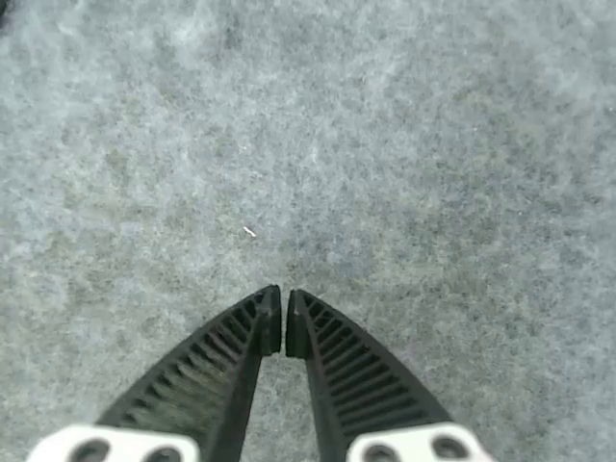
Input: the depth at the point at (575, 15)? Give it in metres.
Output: 0.152
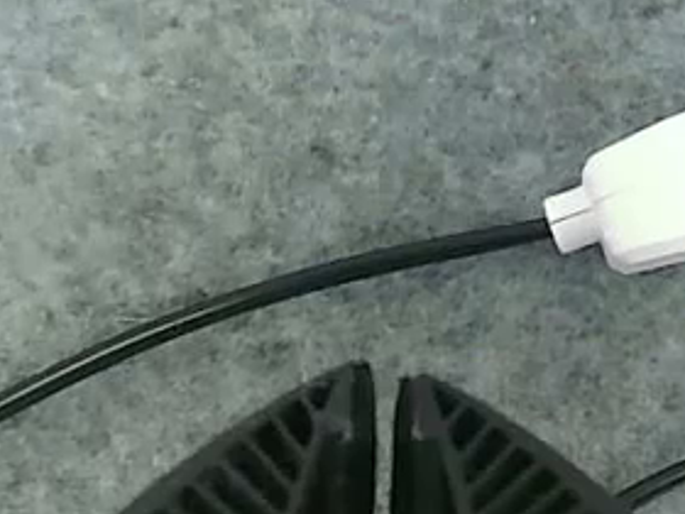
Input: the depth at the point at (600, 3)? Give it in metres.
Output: 0.191
